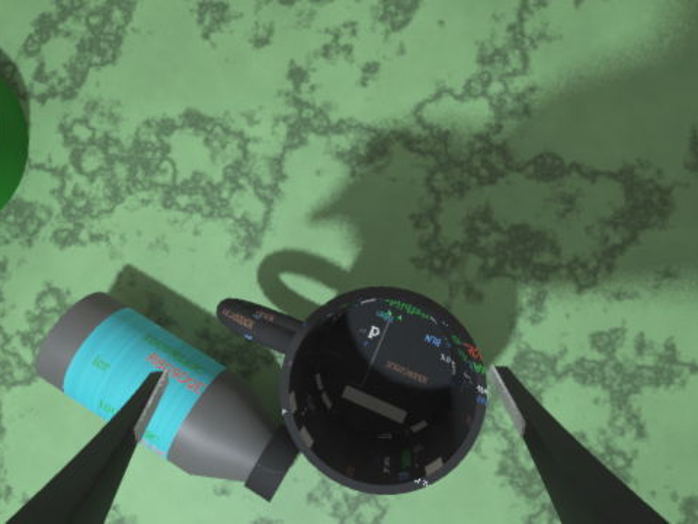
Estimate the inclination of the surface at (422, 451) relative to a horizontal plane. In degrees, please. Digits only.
88
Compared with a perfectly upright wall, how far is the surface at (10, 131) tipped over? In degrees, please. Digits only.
0
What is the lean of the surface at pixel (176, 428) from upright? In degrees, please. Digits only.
86
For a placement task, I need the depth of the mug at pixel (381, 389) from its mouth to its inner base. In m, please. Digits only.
0.060
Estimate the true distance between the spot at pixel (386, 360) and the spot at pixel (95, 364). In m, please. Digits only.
0.126
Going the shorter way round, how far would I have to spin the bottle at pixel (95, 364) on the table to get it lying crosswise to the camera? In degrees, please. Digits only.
30
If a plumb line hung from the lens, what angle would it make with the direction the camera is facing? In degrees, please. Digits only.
5
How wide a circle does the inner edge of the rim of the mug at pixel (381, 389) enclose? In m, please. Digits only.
0.067
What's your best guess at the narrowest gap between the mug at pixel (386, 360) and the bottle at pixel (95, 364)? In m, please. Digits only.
0.010
